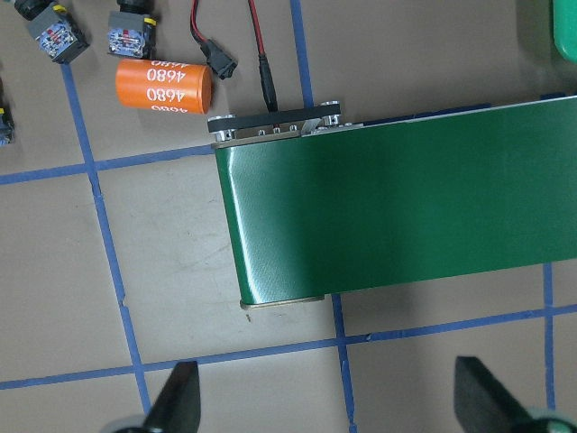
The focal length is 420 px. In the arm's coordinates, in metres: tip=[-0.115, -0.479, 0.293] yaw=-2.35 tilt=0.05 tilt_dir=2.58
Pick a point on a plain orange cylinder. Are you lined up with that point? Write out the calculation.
Plain orange cylinder: at (153, 85)
Going straight down, the gripper lands at: (303, 240)
Error right in the picture ≈ -0.136 m
Error up in the picture ≈ 0.144 m
Picture right, in the arm's axes = (cos(yaw), sin(yaw)) = (cos(-2.35), sin(-2.35)) = (-0.703, -0.711)
Picture up, in the arm's axes = (-sin(yaw), cos(yaw)) = (0.711, -0.703)
Move = error right × picture right + error up × picture up = -0.136 × (-0.703, -0.711) + 0.144 × (0.711, -0.703) = (0.198, -0.005) m
New position = tip + move = (-0.115, -0.479) + (0.198, -0.005) = (0.083, -0.484) m
Length of the move = √(0.198² + (-0.005)²) = 0.198 m
Lined up (within 0.02 m)? 0.198 ≥ 0.02, so no
